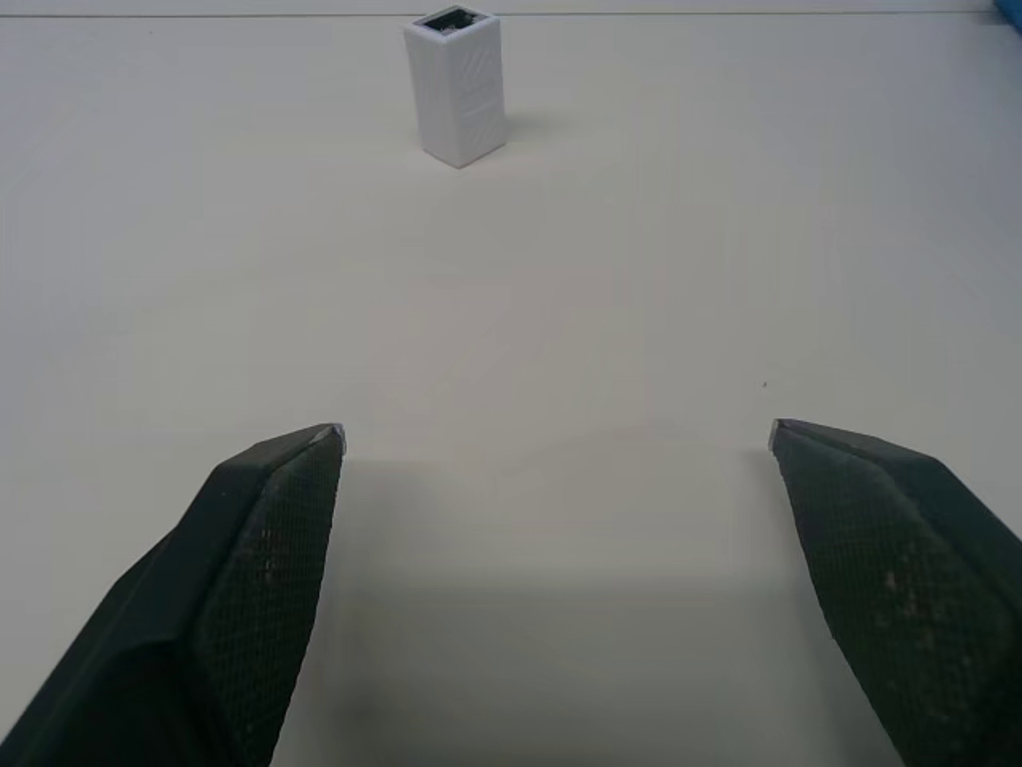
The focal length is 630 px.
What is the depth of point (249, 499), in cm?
6.8
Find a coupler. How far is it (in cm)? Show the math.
Pixel: (457, 90)
Edge pixels: (415, 93), (503, 79)
Span in the image = sqrt((503 - 415)^2 + (93 - 79)^2) = 89 px
Actual span ≈ 2.3 cm
Depth = focal length * actual span / span in the image = 630 * 2.3 / 89 = 16.3 cm
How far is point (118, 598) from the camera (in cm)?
6.0
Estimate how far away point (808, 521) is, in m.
0.087
